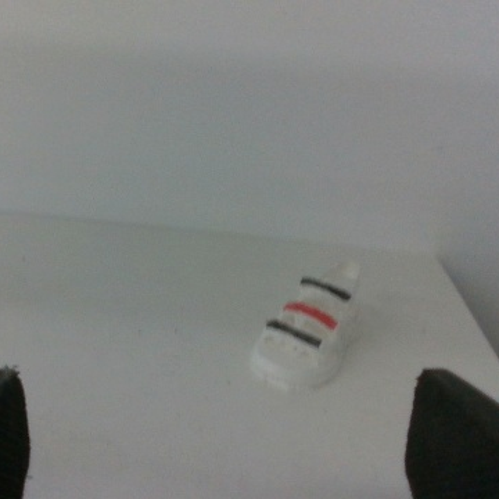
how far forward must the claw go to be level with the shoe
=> roughly 27.7 cm
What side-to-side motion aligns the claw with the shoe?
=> right 7.5 cm
